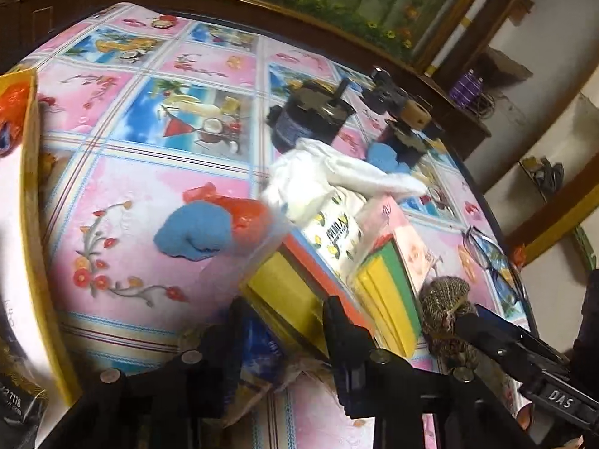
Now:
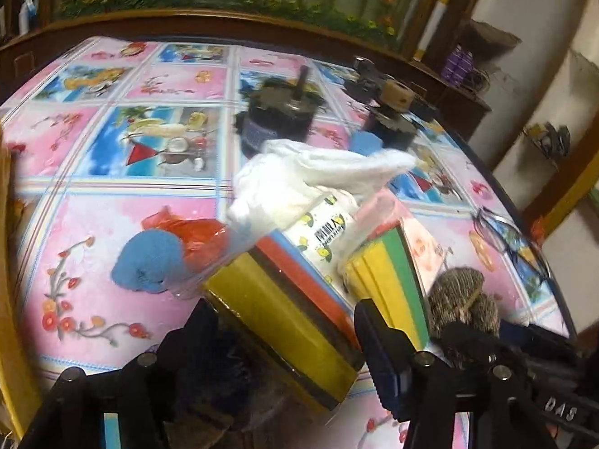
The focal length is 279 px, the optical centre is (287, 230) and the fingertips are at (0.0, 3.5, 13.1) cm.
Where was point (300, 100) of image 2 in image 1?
[335, 106]
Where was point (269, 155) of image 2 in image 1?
[303, 152]
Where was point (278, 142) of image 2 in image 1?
[311, 142]
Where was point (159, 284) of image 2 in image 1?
[202, 252]
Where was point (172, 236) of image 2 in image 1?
[222, 210]
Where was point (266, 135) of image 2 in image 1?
[300, 132]
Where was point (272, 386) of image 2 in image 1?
[291, 362]
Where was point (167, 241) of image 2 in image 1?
[217, 214]
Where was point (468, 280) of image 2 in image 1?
[456, 287]
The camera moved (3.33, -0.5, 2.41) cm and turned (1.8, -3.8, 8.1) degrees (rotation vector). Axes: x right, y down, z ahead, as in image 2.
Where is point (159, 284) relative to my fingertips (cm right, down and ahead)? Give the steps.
In image 1: (202, 252)
Lens distortion: too large to triangulate
Depth ≈ 14.4 cm
Right of the camera ≈ -7.2 cm
Down from the camera ≈ 3.0 cm
From the fingertips = (right, down, depth) − fingertips = (-7.2, 3.0, 14.4) − (0.0, 3.5, 13.1) = (-7.2, -0.5, 1.3) cm
Between the fingers? no
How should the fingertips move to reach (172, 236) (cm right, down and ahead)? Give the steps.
In image 1: (222, 210)
Lens distortion: too large to triangulate
Depth ≈ 13.9 cm
Right of the camera ≈ -6.1 cm
Down from the camera ≈ 0.3 cm
From the fingertips = (right, down, depth) − fingertips = (-6.1, 0.3, 13.9) − (0.0, 3.5, 13.1) = (-6.1, -3.2, 0.8) cm
Between the fingers? no
